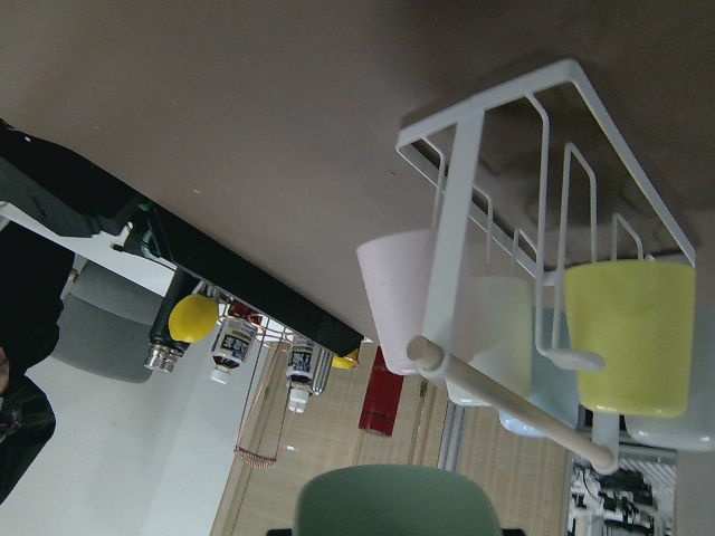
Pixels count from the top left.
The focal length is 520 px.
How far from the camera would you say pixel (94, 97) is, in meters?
0.430 m

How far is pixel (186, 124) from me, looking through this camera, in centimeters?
43.3 cm

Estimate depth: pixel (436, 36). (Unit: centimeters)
29.5 cm

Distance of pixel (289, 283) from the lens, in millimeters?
710 mm

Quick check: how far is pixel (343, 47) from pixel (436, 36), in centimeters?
5.8 cm

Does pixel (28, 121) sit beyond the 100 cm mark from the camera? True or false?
False

